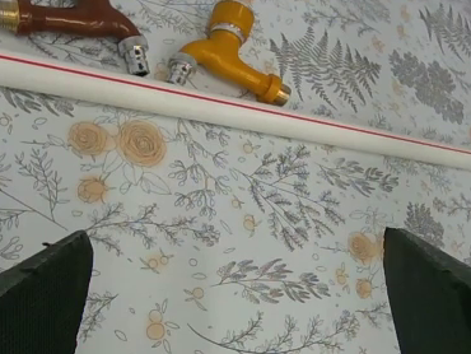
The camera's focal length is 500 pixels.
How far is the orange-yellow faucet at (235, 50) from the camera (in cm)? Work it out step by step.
Physical span ≈ 6.8 cm
Edge pixels: (229, 80), (245, 6)
Apparent span = √((245 − 229)² + (80 − 6)²) = 76 px
Depth = focal length × physical span ÷ apparent span = 500 × 6.8 ÷ 76 = 44.7 cm
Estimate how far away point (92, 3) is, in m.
0.373
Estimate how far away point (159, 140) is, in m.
0.391
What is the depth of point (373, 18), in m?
0.606
